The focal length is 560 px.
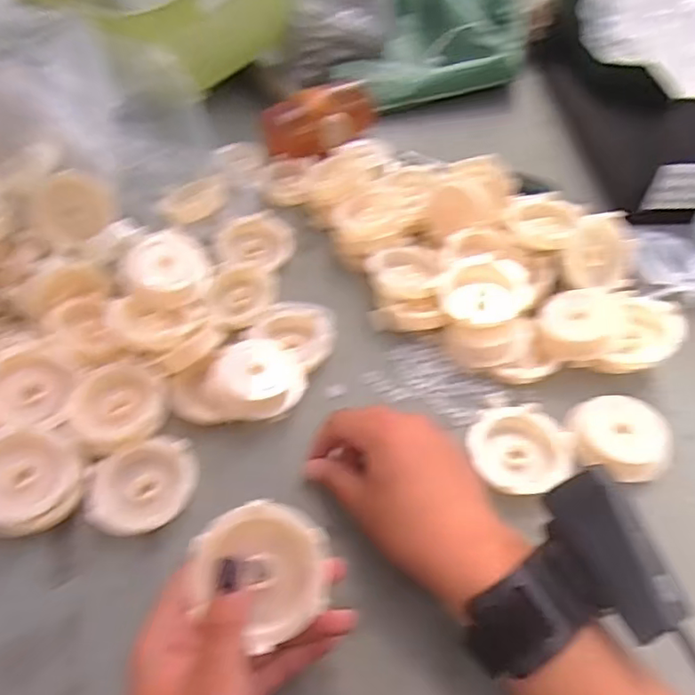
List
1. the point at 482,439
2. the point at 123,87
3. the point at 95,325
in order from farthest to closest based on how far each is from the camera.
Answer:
the point at 123,87, the point at 95,325, the point at 482,439

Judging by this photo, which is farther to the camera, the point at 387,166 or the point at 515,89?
the point at 515,89

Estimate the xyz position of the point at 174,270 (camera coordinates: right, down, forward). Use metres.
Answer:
(-0.129, -0.057, 0.419)

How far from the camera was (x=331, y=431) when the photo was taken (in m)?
0.326

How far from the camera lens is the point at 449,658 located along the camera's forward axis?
0.286 metres

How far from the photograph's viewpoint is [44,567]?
32.1 cm

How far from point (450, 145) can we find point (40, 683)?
1.805 ft

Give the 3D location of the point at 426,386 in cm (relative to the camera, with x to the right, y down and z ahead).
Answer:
(5.5, 2.7, 39.3)

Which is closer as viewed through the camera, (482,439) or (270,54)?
(482,439)

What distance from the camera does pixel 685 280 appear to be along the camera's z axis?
43.8cm

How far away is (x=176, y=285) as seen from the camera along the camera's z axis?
41.3 cm

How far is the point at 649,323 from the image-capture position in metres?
0.381

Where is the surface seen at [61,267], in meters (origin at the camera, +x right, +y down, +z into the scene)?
(-0.207, -0.058, 0.407)

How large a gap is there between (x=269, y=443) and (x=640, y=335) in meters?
0.259

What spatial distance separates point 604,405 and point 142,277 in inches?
12.81

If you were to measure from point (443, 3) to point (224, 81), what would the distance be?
0.269 metres

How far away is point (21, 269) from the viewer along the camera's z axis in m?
0.434

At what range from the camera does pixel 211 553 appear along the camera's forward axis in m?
0.249

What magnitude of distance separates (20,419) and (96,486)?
0.213ft

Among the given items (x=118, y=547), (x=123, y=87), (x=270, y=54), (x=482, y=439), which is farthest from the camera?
(x=270, y=54)

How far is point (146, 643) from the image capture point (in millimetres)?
232

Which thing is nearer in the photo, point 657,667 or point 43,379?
point 657,667

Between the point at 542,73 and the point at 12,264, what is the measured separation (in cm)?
59.0
